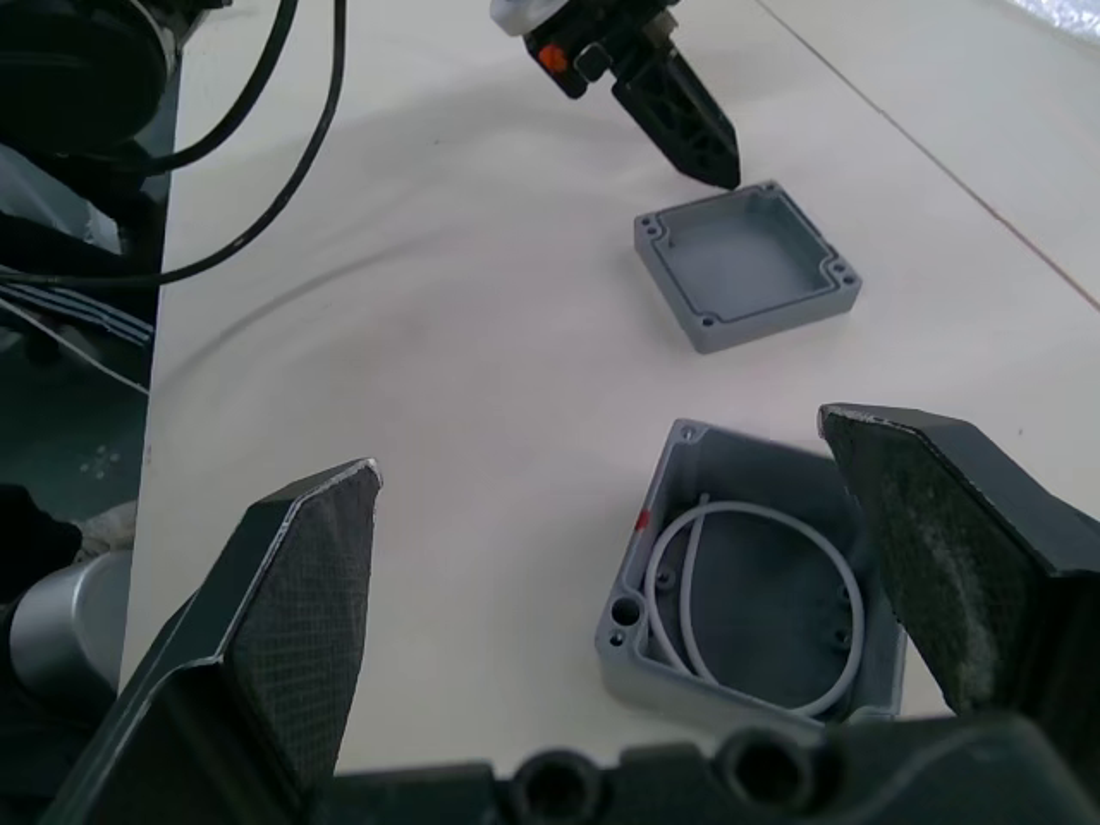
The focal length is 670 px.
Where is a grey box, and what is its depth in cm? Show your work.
Pixel: (743, 267)
Edge pixels: (661, 288), (824, 239)
Size in the image = √((824 - 661)² + (288 - 239)²) = 170 px
True size ≈ 7.7 cm
Distance = focal length × true size / size in the image = 670 × 7.7 / 170 = 30.3 cm
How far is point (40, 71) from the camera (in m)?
0.219
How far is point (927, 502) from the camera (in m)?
0.075
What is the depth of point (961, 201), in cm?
32.5
